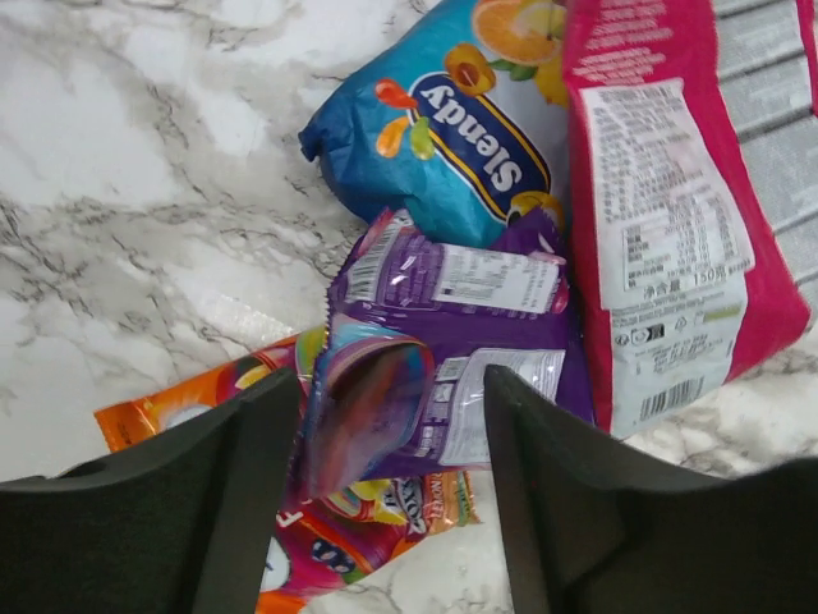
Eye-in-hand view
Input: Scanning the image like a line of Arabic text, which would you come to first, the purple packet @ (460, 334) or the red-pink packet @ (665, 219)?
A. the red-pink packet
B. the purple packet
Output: A
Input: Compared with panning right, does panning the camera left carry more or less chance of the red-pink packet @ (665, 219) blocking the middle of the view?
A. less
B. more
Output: A
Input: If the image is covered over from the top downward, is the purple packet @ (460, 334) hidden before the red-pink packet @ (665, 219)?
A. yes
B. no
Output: B
